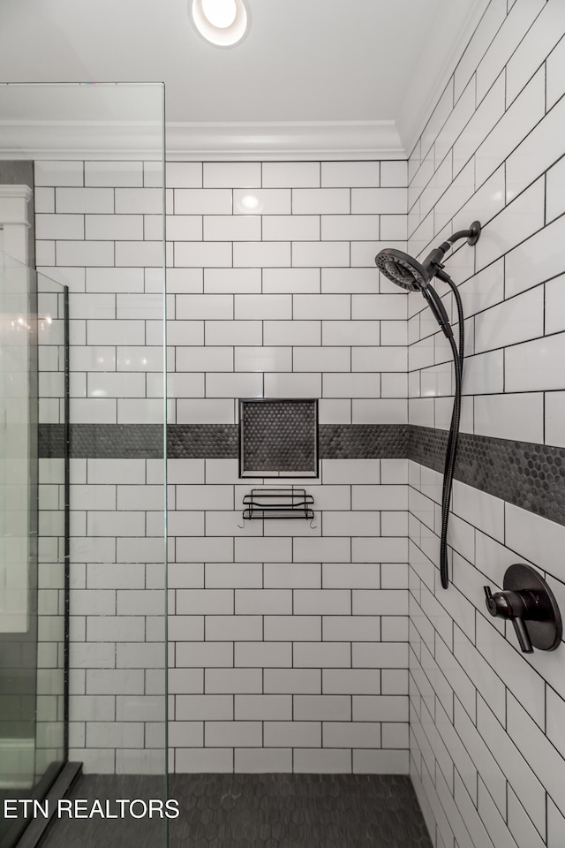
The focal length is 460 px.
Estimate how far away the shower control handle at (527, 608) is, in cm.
85.3
